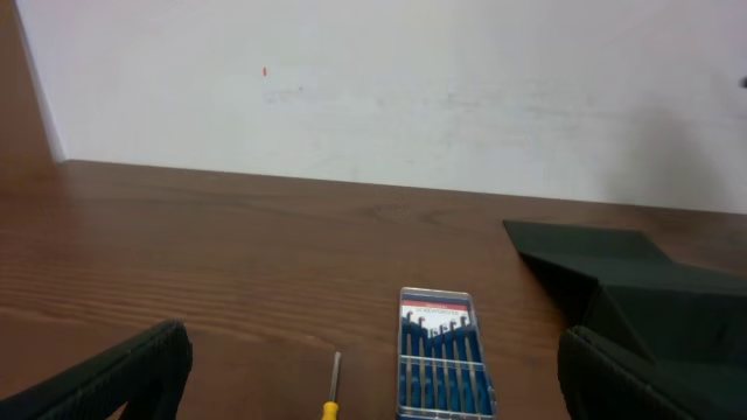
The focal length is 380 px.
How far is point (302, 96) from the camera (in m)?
0.577
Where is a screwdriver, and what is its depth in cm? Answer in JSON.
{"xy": [333, 398], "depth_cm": 28.0}
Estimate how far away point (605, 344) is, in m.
0.080
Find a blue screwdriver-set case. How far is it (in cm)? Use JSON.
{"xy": [445, 384], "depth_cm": 28.1}
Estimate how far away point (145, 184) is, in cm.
58.8
